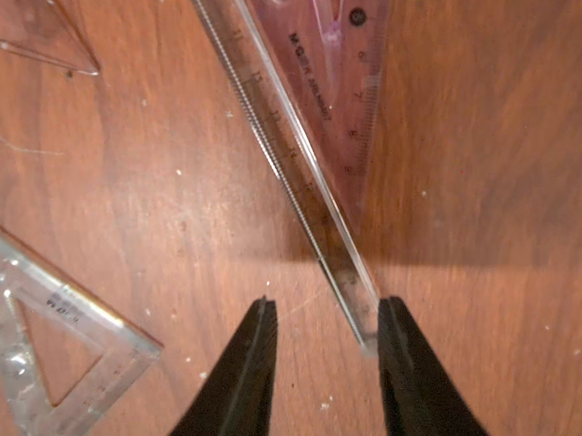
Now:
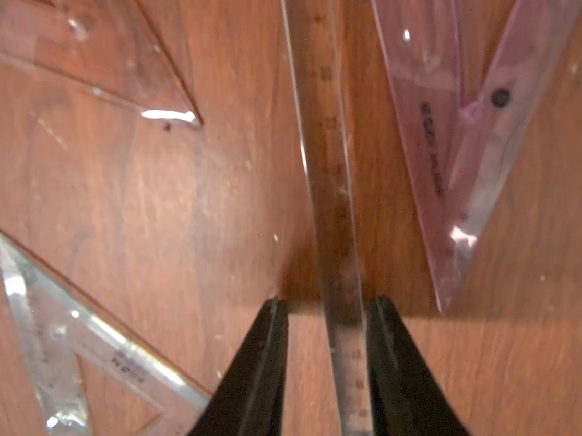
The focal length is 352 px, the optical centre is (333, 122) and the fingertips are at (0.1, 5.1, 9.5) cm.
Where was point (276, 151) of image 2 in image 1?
[167, 88]
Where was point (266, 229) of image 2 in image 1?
[169, 164]
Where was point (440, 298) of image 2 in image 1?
[337, 219]
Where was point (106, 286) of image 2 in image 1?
[36, 231]
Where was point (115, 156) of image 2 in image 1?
[28, 105]
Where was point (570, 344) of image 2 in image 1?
[462, 258]
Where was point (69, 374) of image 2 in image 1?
[13, 321]
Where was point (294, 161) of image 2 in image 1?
[184, 97]
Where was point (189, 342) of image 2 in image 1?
[117, 281]
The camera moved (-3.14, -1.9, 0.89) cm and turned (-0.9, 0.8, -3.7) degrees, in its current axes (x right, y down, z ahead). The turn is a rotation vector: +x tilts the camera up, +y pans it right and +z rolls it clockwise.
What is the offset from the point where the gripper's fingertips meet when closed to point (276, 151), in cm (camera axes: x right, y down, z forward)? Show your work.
Same point in image 1: (167, 88)
Lens distortion: small
With the camera's turn undone = (167, 88) rotated by (0.9, -0.8, 3.7) degrees = (163, 71)
Disparity in x = 163 - 276 = -113 px
Pixels from centre = 163 - 333 = -170 px
Depth = (focal length * move right - pixels from centre * move ahead) / disparity = (352 * (-3.14) - (-170) * 0.89) / (-113) = (-1105.28 - (-151.3)) / (-113) = -953.98 / (-113) = 8.4 cm
Right of the camera = (x - centre x) * depth / focal length = (276 - 333) * 8.4 / 352 = -1.4 cm
Down from the camera = (y - centre y) * depth / focal length = (151 - 122) * 8.4 / 352 = 0.7 cm
From the fingertips = (right, down, depth) - fingertips = (-1.4, 0.7, 8.4) - (0.1, 5.1, 9.5) = (-1.5, -4.4, -1.1) cm
Would closing now pinch that exact spot? no
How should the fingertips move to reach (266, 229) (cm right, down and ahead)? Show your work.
Same point in image 1: (169, 164)
Lens distortion: small
With the camera's turn undone = (169, 164) rotated by (0.9, -0.8, 3.7) degrees = (161, 148)
Disparity in x = 161 - 266 = -105 px
Pixels from centre = 161 - 333 = -172 px
Depth = (focal length * move right - pixels from centre * move ahead) / disparity = (352 * (-3.14) - (-172) * 0.89) / (-105) = (-1105.28 - (-153.08)) / (-105) = -952.2 / (-105) = 9.1 cm
Right of the camera: about -1.7 cm
Down from the camera: about 2.6 cm
From the fingertips = (right, down, depth) - fingertips = (-1.7, 2.6, 9.1) - (0.1, 5.1, 9.5) = (-1.8, -2.5, -0.4) cm
Would closing now pinch that exact spot? no
